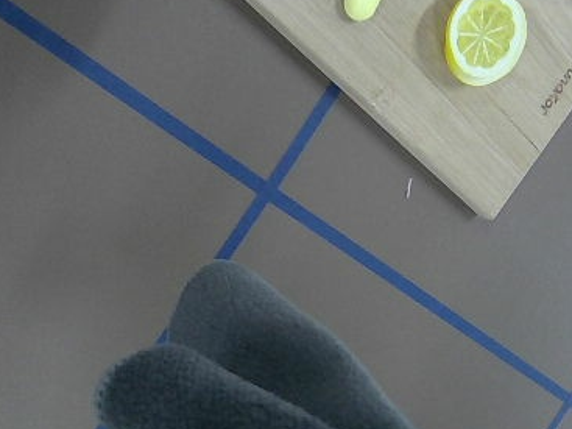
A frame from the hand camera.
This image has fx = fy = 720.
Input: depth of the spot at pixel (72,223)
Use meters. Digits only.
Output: 0.419
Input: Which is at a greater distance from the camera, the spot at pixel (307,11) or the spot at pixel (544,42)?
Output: spot at pixel (544,42)
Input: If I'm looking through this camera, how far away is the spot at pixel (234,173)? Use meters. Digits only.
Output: 0.456
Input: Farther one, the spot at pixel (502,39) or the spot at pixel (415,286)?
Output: spot at pixel (415,286)
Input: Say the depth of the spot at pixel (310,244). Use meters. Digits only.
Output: 0.496
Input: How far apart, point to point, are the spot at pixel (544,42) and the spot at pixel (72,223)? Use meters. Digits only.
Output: 0.348
